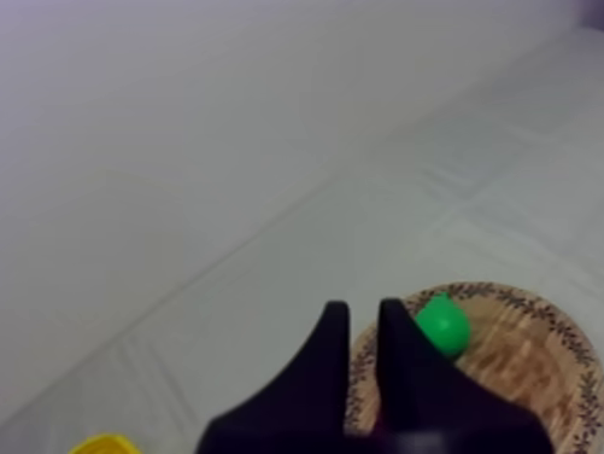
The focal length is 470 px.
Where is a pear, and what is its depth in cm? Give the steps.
Location: (445, 325)
Edge pixels: (424, 303), (468, 347)
Apparent size = √((468 - 424)² + (347 - 303)²) = 62 px
Real size ≈ 7.8 cm
Distance = focal length × real size / apparent size = 470 × 7.8 / 62 = 59.1 cm
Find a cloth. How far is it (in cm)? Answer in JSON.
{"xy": [254, 279], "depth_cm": 73.1}
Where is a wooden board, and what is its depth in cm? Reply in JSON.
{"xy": [523, 364], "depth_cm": 54.4}
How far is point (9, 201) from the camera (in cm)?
50.3
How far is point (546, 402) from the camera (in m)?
0.497
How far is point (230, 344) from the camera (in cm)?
65.2
